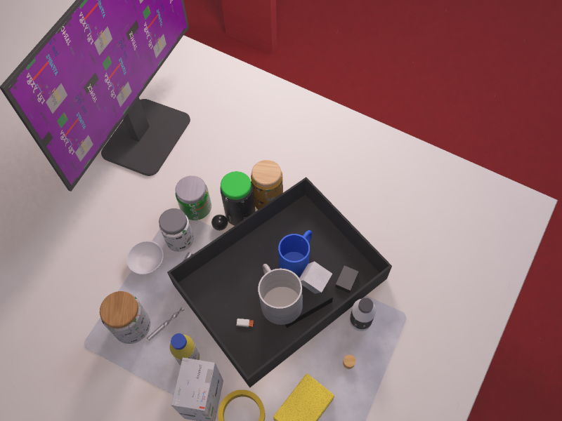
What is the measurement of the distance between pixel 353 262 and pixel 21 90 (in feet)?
2.590

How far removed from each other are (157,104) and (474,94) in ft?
4.649

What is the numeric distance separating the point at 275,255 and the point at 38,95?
2.027ft

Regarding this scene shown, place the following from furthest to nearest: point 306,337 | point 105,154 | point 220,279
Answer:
point 105,154 → point 220,279 → point 306,337

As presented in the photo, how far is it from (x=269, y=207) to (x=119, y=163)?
0.431 meters

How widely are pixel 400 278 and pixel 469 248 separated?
0.188 metres

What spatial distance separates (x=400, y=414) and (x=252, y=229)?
1.749 ft

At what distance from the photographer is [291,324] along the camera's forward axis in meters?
1.253

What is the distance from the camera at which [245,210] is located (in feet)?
4.331

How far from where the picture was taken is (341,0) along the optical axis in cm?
265.1

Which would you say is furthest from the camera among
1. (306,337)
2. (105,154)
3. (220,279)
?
(105,154)

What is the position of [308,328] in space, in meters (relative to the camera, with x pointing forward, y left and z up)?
(1.258, -0.060, -0.263)

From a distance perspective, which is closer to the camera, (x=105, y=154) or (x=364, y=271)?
(x=364, y=271)

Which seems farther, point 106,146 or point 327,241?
point 106,146

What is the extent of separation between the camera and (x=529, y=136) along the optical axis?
2.256 metres

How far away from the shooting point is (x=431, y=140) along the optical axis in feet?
7.390

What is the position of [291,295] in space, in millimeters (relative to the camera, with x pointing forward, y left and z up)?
(1254, -24, -190)

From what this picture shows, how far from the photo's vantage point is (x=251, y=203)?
131.8cm

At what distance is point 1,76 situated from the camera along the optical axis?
1640mm

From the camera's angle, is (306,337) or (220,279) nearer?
(306,337)

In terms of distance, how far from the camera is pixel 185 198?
131.8 cm

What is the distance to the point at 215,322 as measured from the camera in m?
1.267

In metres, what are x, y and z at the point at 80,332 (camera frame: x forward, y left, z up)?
(1.265, 0.450, -0.275)
